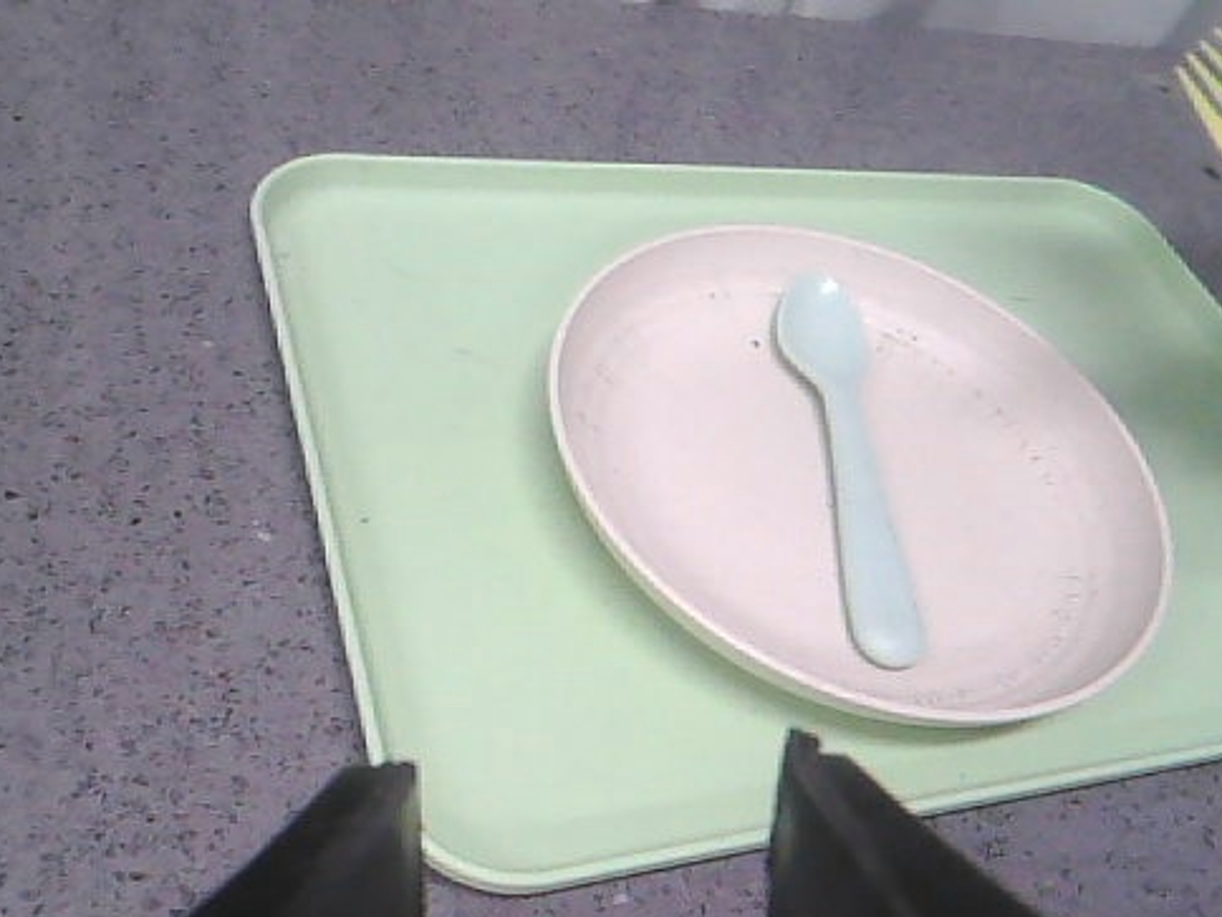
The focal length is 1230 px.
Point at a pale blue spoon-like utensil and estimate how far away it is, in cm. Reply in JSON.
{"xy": [821, 322], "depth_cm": 43.7}
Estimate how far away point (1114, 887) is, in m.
0.34
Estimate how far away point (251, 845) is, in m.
0.28
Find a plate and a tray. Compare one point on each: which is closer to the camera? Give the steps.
Plate: pixel (1028, 511), depth: about 41.1 cm
Tray: pixel (584, 743), depth: about 32.0 cm
Comparison: 32.0 < 41.1
Closer: tray
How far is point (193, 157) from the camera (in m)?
0.43
